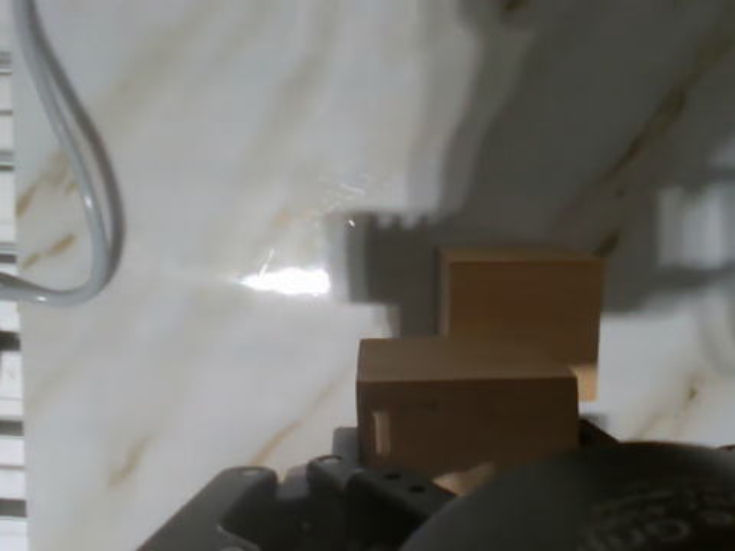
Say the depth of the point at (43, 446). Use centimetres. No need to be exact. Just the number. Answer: 35
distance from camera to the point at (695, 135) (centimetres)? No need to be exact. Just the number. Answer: 32
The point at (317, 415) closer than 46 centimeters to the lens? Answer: Yes
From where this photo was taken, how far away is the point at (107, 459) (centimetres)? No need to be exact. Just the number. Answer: 35
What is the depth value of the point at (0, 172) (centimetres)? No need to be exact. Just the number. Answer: 33
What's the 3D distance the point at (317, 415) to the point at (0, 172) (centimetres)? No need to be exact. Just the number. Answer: 20
